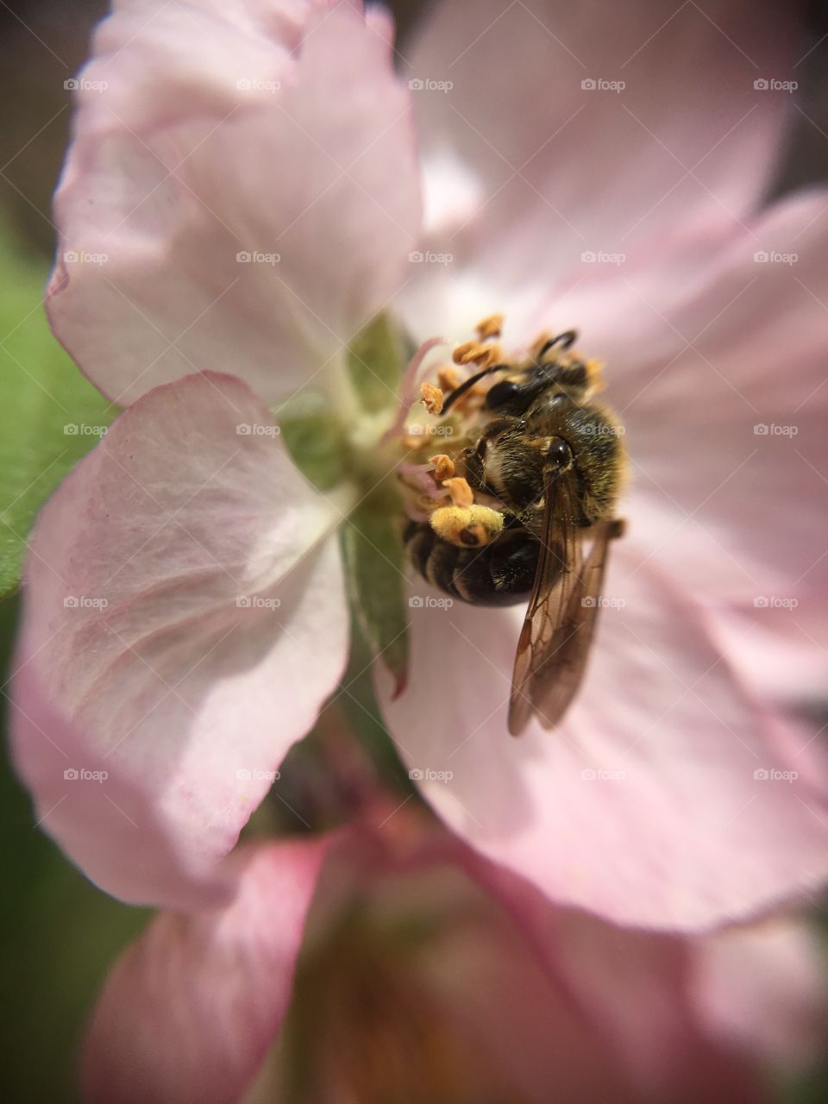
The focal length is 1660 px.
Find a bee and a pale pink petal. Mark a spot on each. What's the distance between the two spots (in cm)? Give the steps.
Bee: at (536, 519), depth ≈ 5.5 cm
Pale pink petal: at (176, 641), depth ≈ 5.4 cm
Offset in the image plane ≈ 1.3 cm
Depth offset = 5.5 - 5.4 = 0.1 cm
Distance = √(offset in the image plane² + depth offset²) = √(1.3² + 0.1²) = 1.3 cm
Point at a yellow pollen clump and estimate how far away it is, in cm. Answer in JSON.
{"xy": [467, 524], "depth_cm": 5.6}
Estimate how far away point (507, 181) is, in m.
0.07
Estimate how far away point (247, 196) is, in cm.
5.6
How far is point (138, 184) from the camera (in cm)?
5.2
